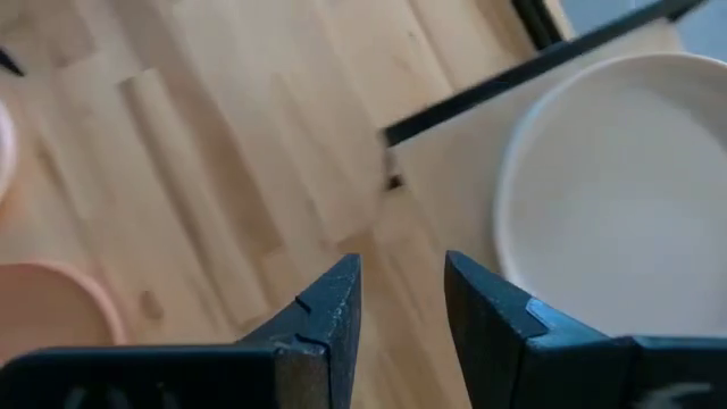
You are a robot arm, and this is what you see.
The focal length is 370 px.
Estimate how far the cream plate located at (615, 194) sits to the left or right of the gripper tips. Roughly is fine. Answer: right: 14 centimetres
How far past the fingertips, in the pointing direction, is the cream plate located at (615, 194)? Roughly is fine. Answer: around 12 centimetres
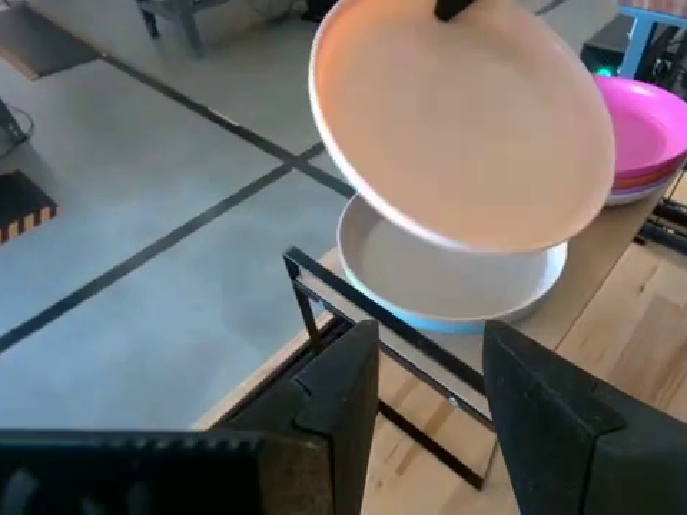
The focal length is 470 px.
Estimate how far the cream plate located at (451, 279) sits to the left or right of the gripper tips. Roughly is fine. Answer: right: 3 centimetres
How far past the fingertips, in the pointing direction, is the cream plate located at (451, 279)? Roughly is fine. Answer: around 25 centimetres
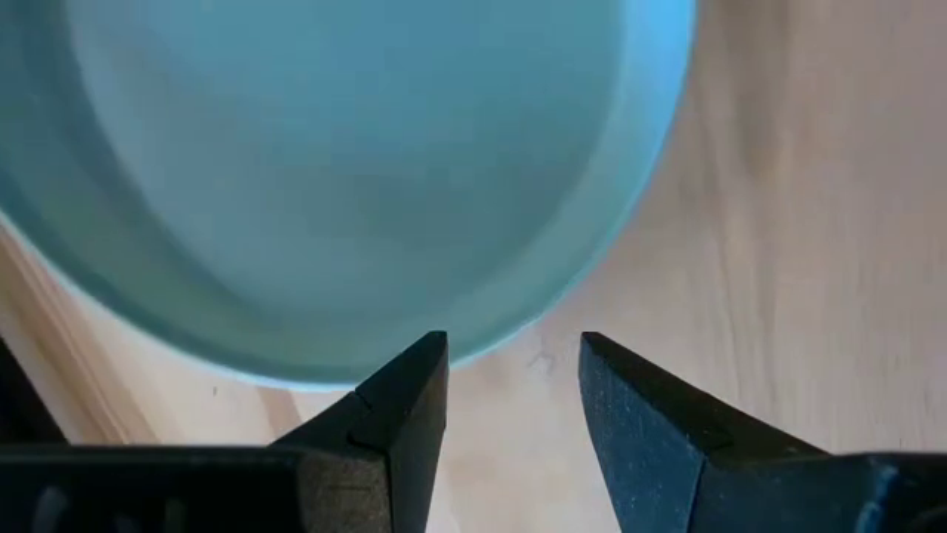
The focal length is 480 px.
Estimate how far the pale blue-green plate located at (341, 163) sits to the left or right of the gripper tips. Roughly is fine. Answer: left: 5 centimetres
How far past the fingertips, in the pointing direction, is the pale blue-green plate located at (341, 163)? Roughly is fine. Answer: around 4 centimetres
